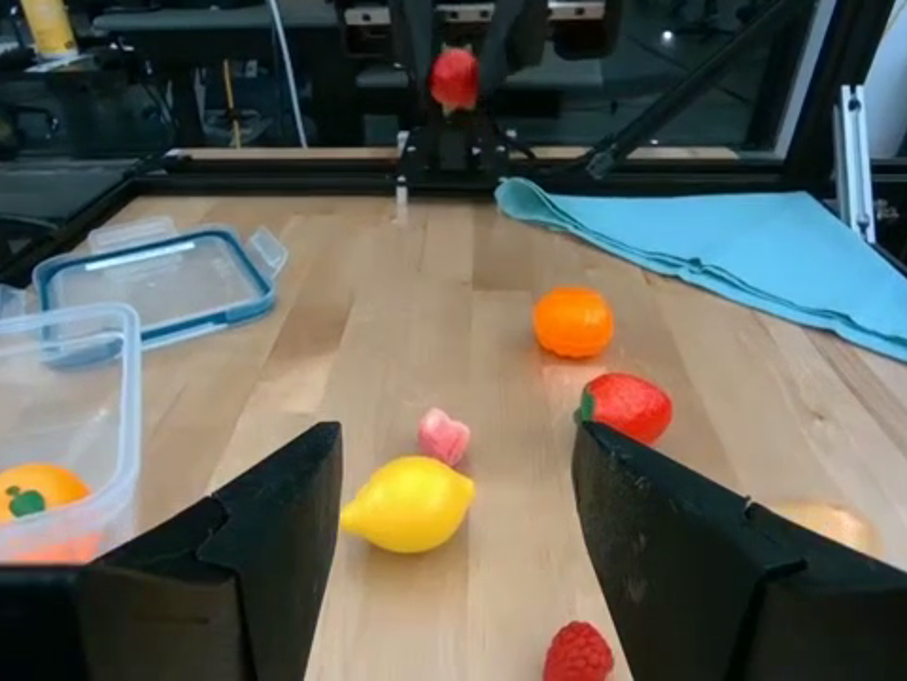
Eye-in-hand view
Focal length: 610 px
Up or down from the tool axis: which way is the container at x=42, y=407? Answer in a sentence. In gripper coordinates, the vertical direction toward the container at x=42, y=407 is down.
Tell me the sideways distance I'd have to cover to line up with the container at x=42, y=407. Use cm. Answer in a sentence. To be in line with the container at x=42, y=407, the fingertips should slide 24.2 centimeters left.
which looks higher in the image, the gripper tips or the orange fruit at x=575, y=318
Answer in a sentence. In the image, the orange fruit at x=575, y=318 appears higher than the gripper tips.
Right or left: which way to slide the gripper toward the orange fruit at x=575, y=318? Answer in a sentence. To bring the tool in line with the orange fruit at x=575, y=318, nudge it right.
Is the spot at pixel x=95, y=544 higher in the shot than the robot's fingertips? No.
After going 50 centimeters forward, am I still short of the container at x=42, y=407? no
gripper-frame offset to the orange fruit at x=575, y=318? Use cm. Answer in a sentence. In gripper coordinates, the offset from the fingertips to the orange fruit at x=575, y=318 is 10.0 centimeters right, 6.4 centimeters down and 28.8 centimeters forward.
